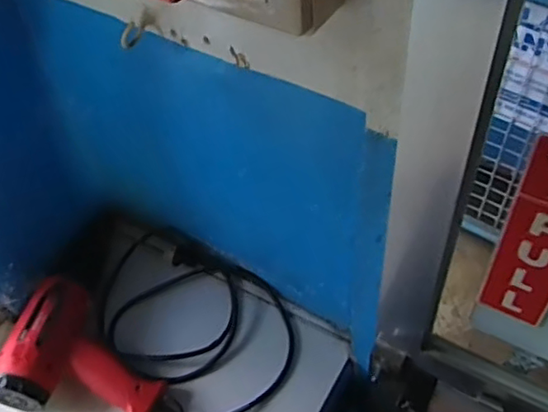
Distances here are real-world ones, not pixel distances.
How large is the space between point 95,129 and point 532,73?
1.012 m

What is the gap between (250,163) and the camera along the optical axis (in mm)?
626

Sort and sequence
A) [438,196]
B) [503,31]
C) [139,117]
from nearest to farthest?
[503,31], [438,196], [139,117]

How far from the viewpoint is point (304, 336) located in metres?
0.768

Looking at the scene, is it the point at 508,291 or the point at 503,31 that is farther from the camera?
the point at 508,291

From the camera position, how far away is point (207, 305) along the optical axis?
2.647ft

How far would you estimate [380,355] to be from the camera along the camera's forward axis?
61.1 centimetres

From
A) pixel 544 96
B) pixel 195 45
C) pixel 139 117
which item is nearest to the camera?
pixel 195 45

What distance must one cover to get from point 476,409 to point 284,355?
0.909 ft

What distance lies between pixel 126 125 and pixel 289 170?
214 millimetres

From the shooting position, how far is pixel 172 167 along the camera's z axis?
0.729 meters

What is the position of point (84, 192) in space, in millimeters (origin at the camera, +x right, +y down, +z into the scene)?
(-249, -18, 813)

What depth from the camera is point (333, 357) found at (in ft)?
2.455

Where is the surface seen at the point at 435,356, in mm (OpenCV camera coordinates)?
(155, 145, 578)

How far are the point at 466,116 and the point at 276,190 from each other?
32.2cm

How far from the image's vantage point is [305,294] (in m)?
0.774

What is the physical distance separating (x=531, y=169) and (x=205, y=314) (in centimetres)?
52.9

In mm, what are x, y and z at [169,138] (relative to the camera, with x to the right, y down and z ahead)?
(-115, -75, 674)

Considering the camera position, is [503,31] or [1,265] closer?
[503,31]

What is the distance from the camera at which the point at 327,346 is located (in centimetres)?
75.7

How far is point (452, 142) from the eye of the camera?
0.360 metres

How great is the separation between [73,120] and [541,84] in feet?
3.464

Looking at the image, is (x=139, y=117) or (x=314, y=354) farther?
(x=314, y=354)
